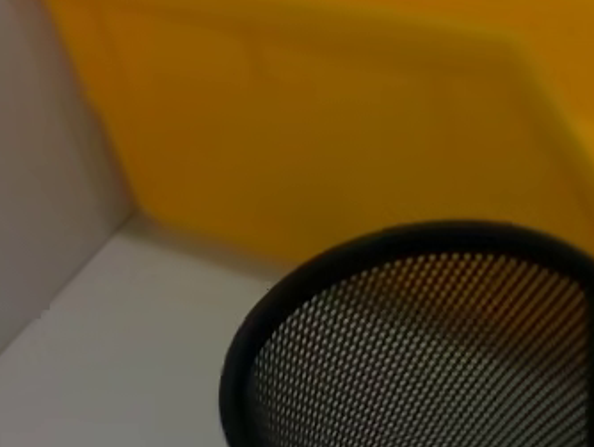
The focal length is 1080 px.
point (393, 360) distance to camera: 0.250 meters
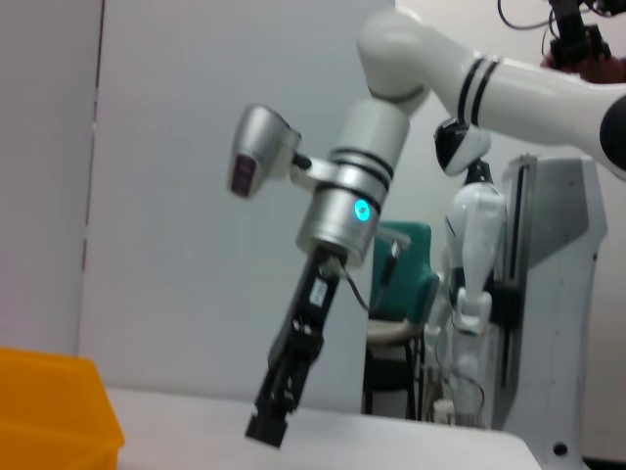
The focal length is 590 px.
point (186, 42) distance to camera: 0.806 meters
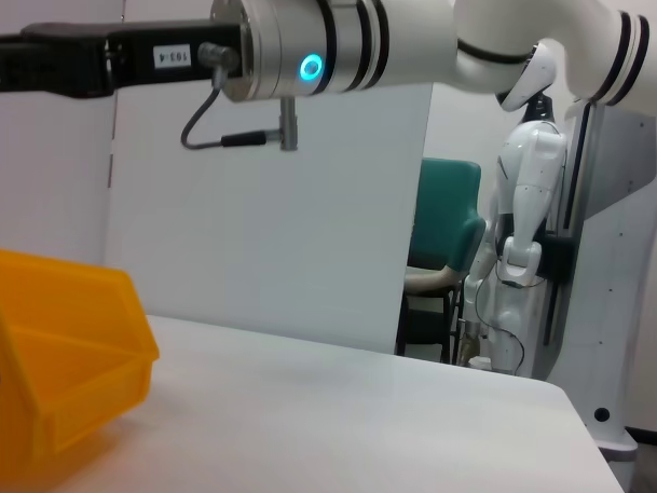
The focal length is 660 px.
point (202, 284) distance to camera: 0.856 meters
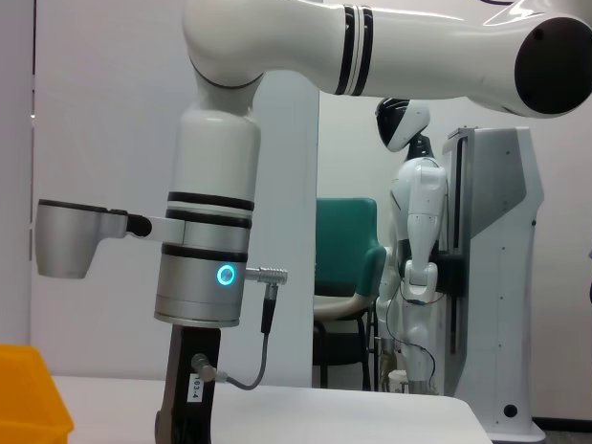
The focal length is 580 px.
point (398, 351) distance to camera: 2.026 meters
